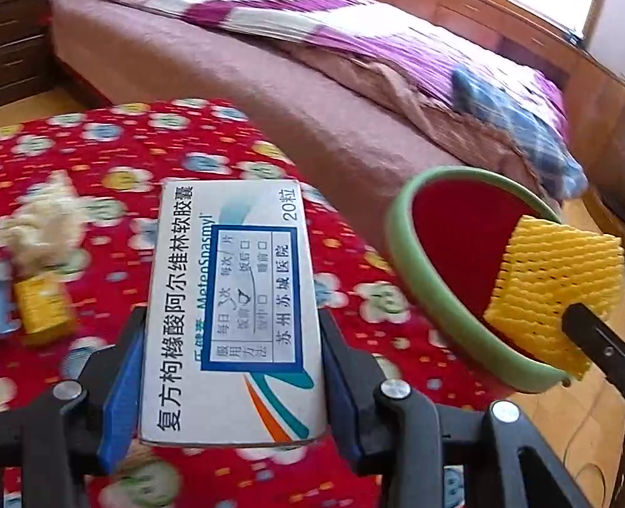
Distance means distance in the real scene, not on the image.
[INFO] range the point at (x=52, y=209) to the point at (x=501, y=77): 158.8 cm
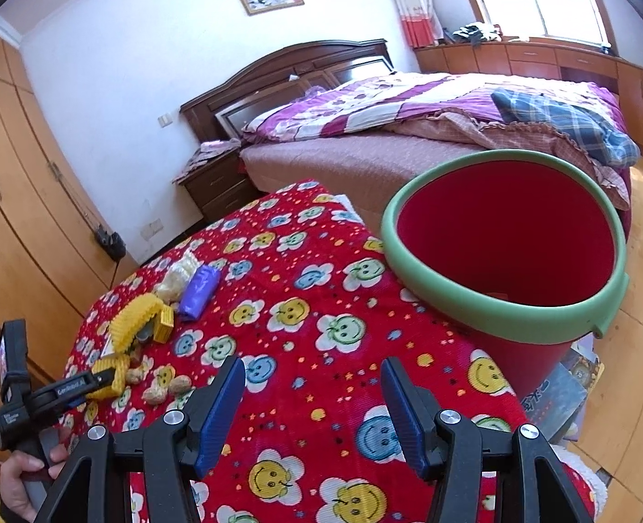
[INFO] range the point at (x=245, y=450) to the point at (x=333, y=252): 19.3 cm
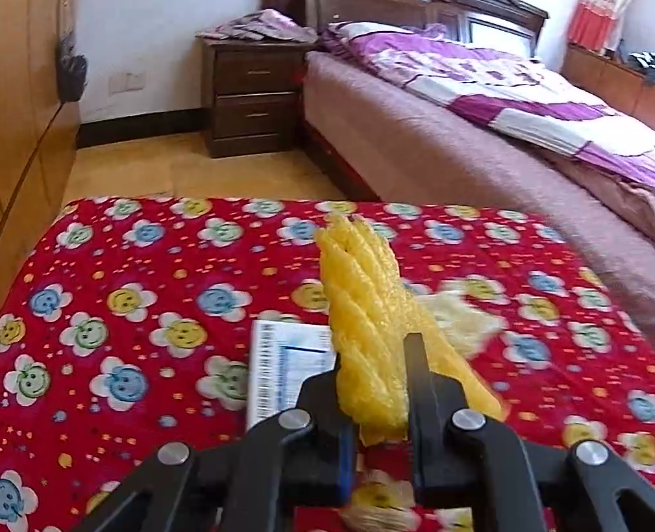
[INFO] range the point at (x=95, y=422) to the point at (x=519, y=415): 26.8 cm
